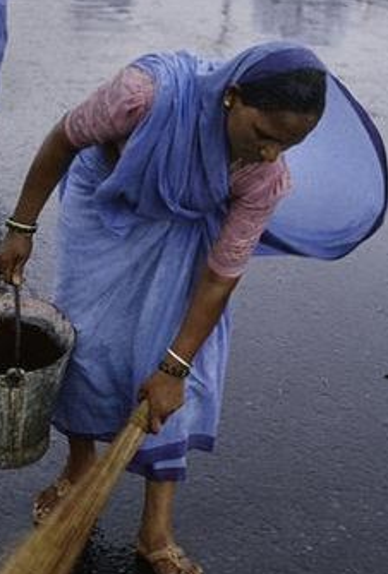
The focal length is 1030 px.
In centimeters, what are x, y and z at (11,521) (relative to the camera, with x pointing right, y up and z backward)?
(-56, -72, -307)

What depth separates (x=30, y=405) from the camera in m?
2.64

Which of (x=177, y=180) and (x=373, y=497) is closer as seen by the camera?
(x=177, y=180)

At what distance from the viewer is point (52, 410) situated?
9.16 ft

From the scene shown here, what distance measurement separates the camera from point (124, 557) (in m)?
2.97

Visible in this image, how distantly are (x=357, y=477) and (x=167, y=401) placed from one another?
117cm

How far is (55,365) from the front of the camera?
2.63 m

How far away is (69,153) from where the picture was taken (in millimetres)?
2604

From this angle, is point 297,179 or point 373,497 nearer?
point 297,179

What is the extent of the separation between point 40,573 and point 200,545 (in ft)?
2.21

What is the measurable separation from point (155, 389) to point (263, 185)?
1.88 ft

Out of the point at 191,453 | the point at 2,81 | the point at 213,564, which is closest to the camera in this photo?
the point at 213,564

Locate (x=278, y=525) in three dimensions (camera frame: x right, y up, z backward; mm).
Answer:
(265, -746, -3187)

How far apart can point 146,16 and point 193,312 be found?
1174cm

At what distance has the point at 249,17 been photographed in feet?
44.8

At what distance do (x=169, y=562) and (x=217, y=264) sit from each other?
0.89 metres

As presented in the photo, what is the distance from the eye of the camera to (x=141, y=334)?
2722 millimetres

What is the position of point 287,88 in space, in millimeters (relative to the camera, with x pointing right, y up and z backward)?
(199, 424, -2225)

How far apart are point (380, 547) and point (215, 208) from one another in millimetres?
1253

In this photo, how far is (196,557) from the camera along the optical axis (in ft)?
9.85

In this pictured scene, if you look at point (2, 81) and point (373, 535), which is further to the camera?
point (2, 81)

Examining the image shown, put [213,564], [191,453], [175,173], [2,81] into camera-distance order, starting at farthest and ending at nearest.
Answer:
[2,81], [191,453], [213,564], [175,173]

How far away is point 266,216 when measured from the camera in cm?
255
